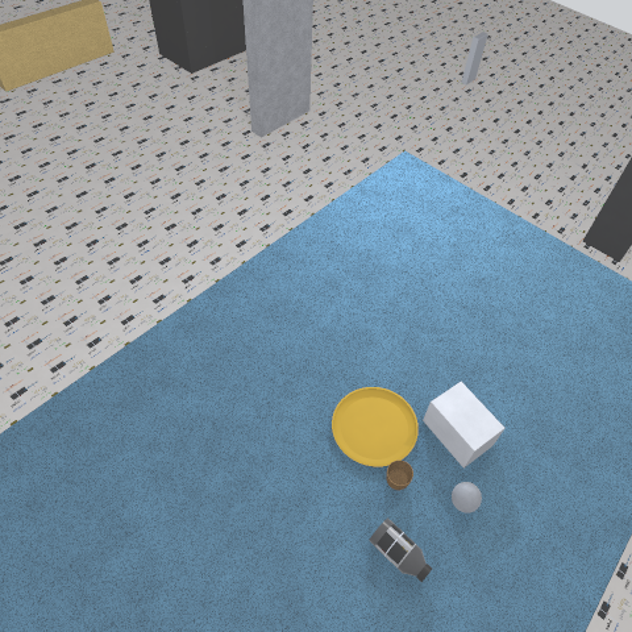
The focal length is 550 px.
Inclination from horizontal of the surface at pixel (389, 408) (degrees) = 1 deg
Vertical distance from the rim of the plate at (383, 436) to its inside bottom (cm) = 1.0 centimetres
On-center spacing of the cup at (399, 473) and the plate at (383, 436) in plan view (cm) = 12.0 centimetres
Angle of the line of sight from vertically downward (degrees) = 37 deg
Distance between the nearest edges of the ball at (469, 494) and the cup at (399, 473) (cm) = 8.1 centimetres
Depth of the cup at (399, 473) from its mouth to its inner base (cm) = 3.4 centimetres
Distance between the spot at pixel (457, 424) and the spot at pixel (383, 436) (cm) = 15.9 centimetres
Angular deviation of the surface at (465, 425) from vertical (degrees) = 90 deg
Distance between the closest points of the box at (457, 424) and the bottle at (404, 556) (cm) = 19.4 centimetres
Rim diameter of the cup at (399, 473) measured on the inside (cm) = 4.9 centimetres
